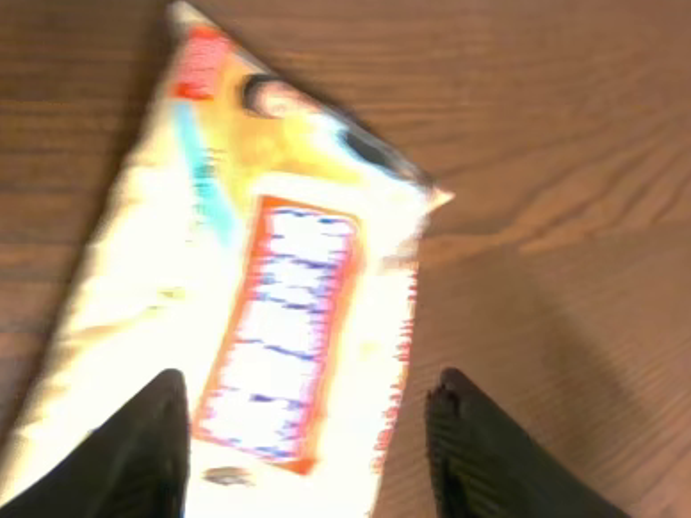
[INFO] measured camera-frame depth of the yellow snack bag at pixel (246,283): 19 centimetres.
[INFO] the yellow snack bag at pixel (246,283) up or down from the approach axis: Down.
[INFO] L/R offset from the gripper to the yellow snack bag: Left by 2 centimetres.
